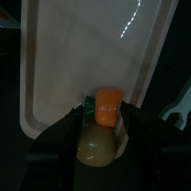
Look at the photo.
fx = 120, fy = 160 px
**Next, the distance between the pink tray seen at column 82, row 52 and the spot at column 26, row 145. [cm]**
14.3 cm.

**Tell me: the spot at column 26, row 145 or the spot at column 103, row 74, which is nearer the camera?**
The spot at column 103, row 74.

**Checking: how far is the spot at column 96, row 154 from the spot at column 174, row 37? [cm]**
14.3 cm.

